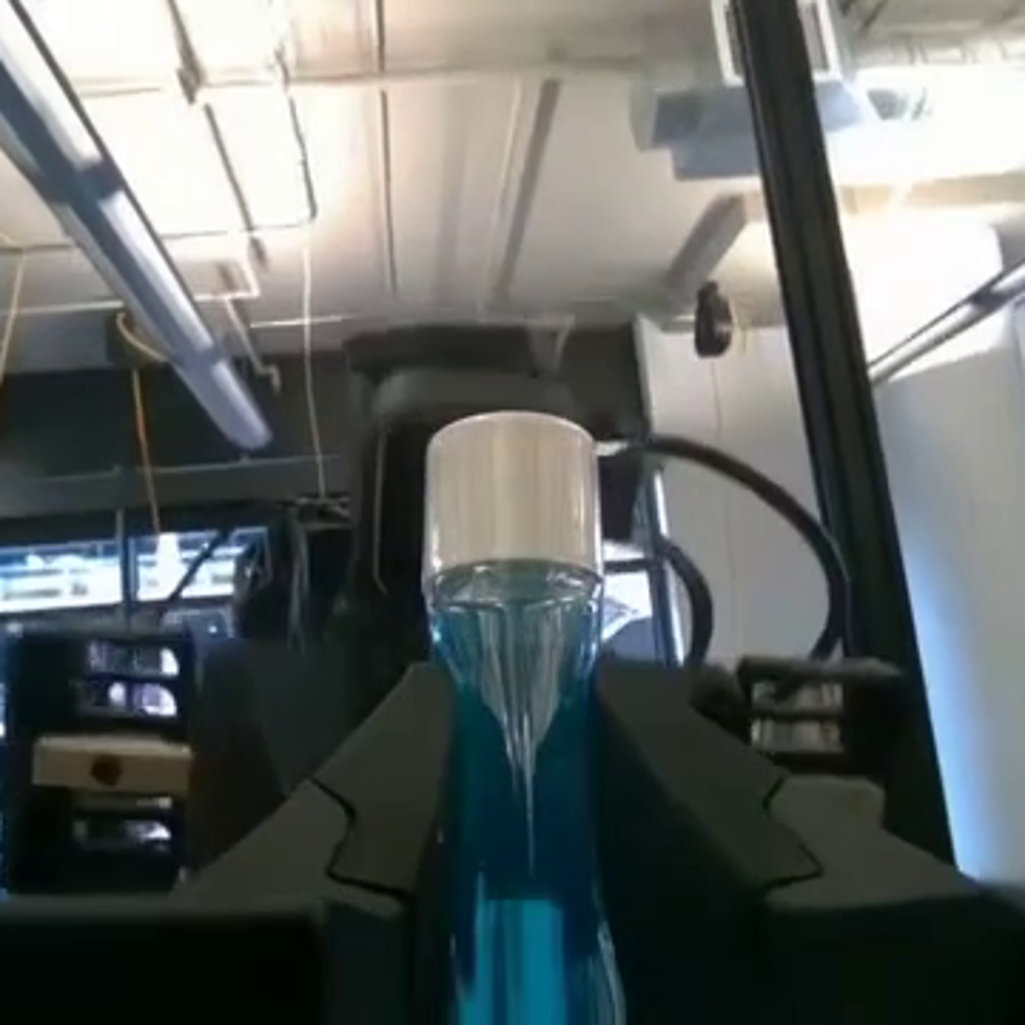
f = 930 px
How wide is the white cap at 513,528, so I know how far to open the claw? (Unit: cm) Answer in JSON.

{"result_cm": 1.8}

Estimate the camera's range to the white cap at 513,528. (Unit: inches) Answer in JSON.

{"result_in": 3.9}

